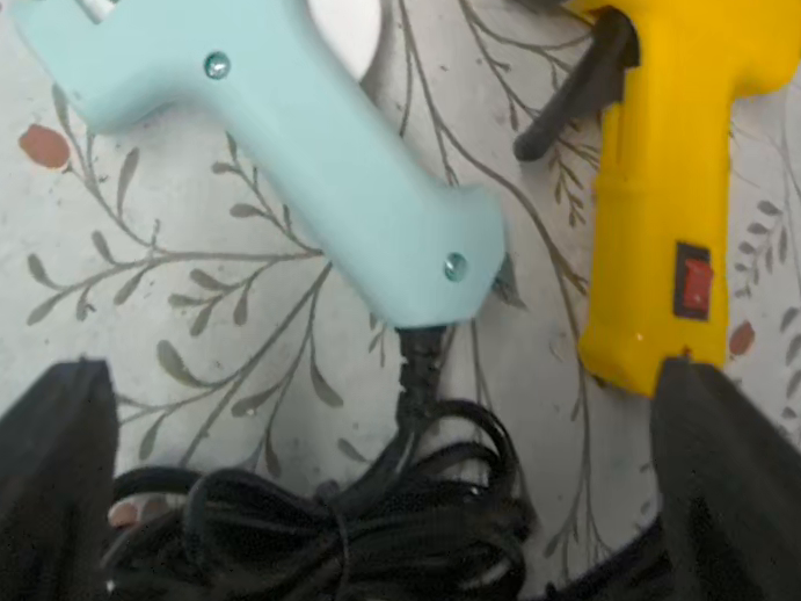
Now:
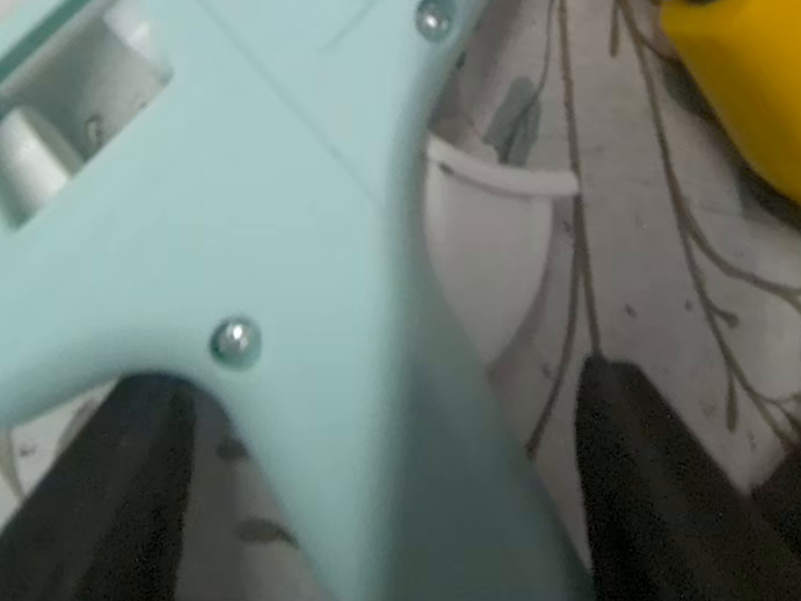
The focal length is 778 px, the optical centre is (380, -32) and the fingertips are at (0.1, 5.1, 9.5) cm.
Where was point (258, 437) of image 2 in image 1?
[234, 116]
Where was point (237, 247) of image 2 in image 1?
[208, 20]
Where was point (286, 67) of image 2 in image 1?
out of view
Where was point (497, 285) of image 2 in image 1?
[353, 36]
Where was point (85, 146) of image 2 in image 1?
out of view
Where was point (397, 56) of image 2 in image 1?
out of view
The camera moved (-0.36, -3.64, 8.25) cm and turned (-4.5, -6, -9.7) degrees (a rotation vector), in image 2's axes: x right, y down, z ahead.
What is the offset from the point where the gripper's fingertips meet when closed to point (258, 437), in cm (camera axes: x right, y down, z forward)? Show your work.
In image 1: (234, 116)
Lens distortion: small
Without the rotation = (234, 116) rotated by (4.5, 6, 9.7) degrees = (301, 33)
Disparity in y = 33 - 437 = -404 px
Pixels from centre = 33 - (-32) = 65 px
Depth = (focal length * move down - pixels from centre * move ahead) / disparity = (778 * (-3.64) - 65 * 8.25) / (-404) = (-2831.92 - 536.25) / (-404) = -3368.17 / (-404) = 8.3 cm
Right of the camera: about -1.3 cm
Down from the camera: about 4.7 cm
Offset = (right, down, depth) - fingertips = (-1.3, 4.7, 8.3) - (0.1, 5.1, 9.5) = (-1.4, -0.4, -1.2) cm
Would the fingertips close on that exact spot? yes
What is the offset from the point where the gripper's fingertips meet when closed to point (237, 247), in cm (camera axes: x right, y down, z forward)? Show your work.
In image 1: (208, 20)
Lens distortion: small
Without the rotation = (208, 20) rotated by (4.5, 6, 9.7) degrees = (291, -64)
Disparity in y = -64 - 247 = -311 px
Pixels from centre = -64 - (-32) = -32 px
Depth = (focal length * move down - pixels from centre * move ahead) / disparity = (778 * (-3.64) - (-32) * 8.25) / (-311) = (-2831.92 - (-264)) / (-311) = -2567.92 / (-311) = 8.3 cm
Right of the camera: about -1.5 cm
Down from the camera: about 2.8 cm
Offset = (right, down, depth) - fingertips = (-1.5, 2.8, 8.3) - (0.1, 5.1, 9.5) = (-1.6, -2.3, -1.2) cm
Would the fingertips close on that exact spot? no
